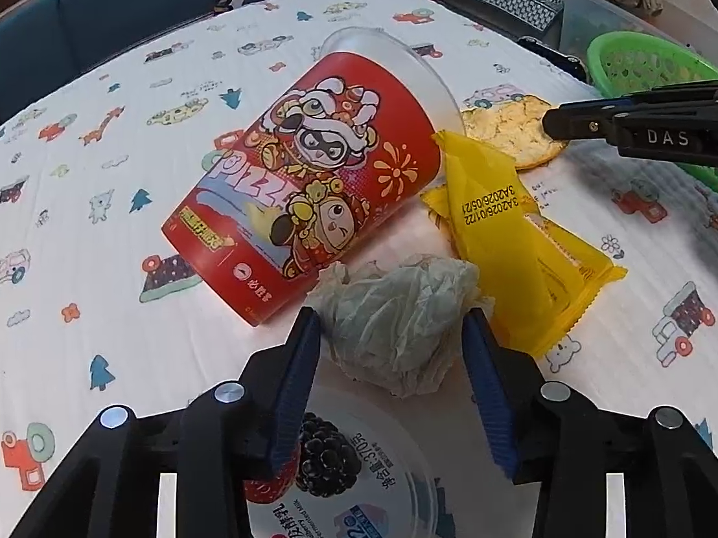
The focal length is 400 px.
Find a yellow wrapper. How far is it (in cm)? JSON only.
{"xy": [509, 230], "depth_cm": 13.1}
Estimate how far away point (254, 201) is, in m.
0.132
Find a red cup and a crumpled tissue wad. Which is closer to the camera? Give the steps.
Red cup: pixel (304, 182), depth ≈ 13.8 cm
Crumpled tissue wad: pixel (399, 324), depth ≈ 11.5 cm
Depths: 11.5 < 13.8
Closer to the camera: crumpled tissue wad
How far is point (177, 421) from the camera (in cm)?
6.6
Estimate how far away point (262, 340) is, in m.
0.160
